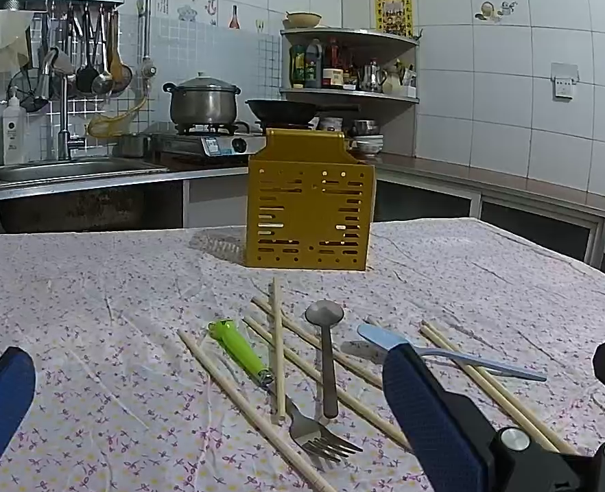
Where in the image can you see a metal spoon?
[327, 351]

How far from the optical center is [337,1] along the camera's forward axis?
234.2 cm

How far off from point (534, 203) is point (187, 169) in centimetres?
119.3

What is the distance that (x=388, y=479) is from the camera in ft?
0.684

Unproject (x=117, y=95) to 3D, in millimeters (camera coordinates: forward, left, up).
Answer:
(1483, 709, 600)

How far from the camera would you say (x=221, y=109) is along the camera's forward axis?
143.6cm

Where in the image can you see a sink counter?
(70, 173)

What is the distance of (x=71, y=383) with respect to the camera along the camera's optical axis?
0.826 feet

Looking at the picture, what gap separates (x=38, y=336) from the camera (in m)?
0.296

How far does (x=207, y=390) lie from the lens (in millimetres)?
275

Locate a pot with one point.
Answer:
(204, 104)

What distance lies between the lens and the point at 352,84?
6.954ft

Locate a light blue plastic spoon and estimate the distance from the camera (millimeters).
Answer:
(447, 351), 329 millimeters

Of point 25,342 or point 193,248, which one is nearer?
point 25,342

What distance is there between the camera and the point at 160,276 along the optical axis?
451 millimetres

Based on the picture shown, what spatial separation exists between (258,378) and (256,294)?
0.496 ft

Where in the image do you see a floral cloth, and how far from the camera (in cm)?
(1, 317), 30.8 cm

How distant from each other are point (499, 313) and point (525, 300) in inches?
2.39

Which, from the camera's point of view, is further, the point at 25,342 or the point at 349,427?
the point at 25,342

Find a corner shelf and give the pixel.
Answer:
(350, 94)

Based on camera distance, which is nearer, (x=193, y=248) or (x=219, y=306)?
(x=219, y=306)

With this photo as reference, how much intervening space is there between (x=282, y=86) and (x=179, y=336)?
204.6 centimetres

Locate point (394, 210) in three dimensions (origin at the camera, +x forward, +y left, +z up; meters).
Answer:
(1.813, -0.402, 0.150)
